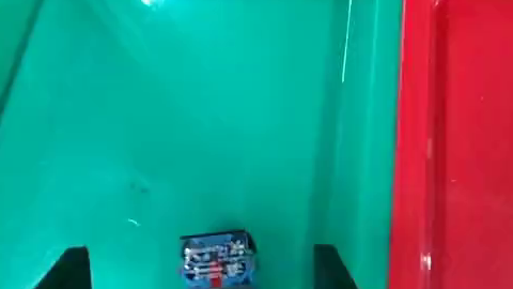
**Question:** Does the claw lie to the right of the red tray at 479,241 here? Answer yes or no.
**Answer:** no

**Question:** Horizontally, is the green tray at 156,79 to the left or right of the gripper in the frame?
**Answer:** left

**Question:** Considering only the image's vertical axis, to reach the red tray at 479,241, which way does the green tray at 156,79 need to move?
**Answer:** down

